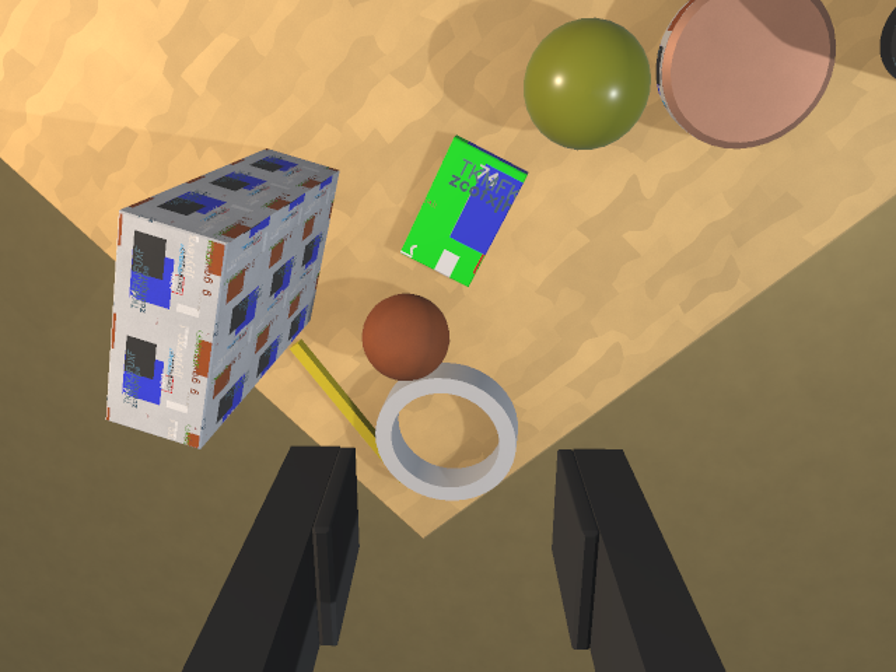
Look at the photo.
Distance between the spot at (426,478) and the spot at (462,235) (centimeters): 18.1 centimetres
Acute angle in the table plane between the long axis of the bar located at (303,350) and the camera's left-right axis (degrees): 54 deg
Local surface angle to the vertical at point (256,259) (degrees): 0 deg
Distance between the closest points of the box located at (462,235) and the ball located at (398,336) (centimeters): 1.9 centimetres
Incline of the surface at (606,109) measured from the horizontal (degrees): 25 deg
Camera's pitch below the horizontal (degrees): 65 deg
